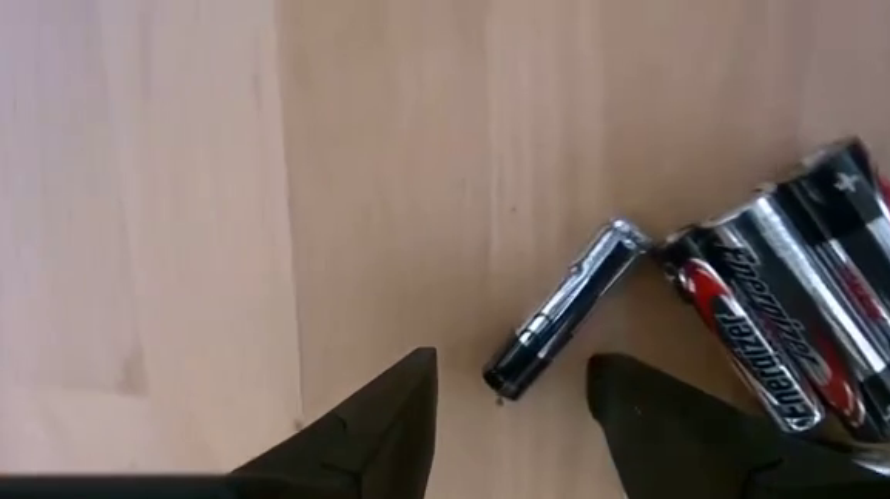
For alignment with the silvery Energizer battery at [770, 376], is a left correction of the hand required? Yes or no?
No
